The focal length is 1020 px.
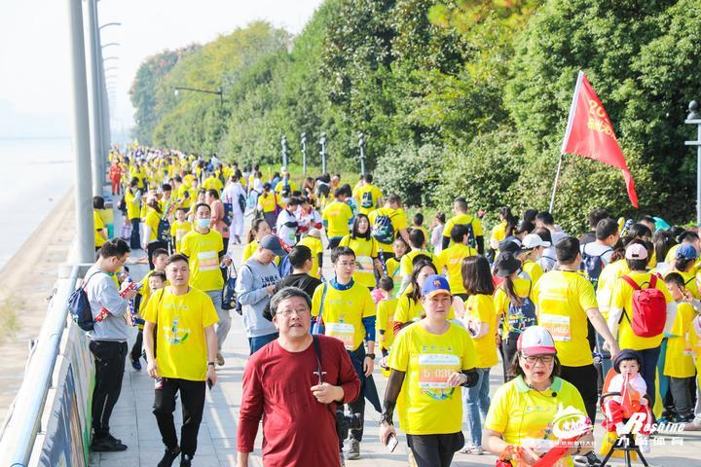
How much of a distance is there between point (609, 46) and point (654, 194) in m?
3.36

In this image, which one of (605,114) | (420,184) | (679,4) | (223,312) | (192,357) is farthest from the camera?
(420,184)

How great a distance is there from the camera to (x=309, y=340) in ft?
18.4

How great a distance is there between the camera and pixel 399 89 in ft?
127

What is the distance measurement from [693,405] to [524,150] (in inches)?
642

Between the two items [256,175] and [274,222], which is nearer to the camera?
[274,222]

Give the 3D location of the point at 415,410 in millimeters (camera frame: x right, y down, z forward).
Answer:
(417, 1139, 6605)

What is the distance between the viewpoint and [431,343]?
21.5 ft

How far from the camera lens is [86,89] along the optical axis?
1377 centimetres

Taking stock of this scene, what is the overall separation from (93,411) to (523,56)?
59.9 feet

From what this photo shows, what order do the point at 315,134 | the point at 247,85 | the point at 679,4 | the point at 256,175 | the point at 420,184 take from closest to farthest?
the point at 679,4 → the point at 256,175 → the point at 420,184 → the point at 315,134 → the point at 247,85

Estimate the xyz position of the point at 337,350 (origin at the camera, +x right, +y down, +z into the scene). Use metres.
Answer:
(-0.07, 0.65, 5.64)

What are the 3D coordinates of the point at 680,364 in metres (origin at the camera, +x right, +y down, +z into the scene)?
(3.10, 1.23, 9.64)

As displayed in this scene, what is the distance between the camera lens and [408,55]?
38.8 meters

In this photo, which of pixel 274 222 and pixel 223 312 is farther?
pixel 274 222

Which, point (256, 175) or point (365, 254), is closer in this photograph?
point (365, 254)

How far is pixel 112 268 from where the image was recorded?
888 centimetres

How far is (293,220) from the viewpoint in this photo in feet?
52.3

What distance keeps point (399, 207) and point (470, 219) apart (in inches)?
63.2

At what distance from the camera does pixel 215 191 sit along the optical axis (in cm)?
1927

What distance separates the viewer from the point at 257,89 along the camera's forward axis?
71.0 meters

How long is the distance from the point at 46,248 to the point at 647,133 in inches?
926

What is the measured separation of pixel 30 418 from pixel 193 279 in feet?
22.5
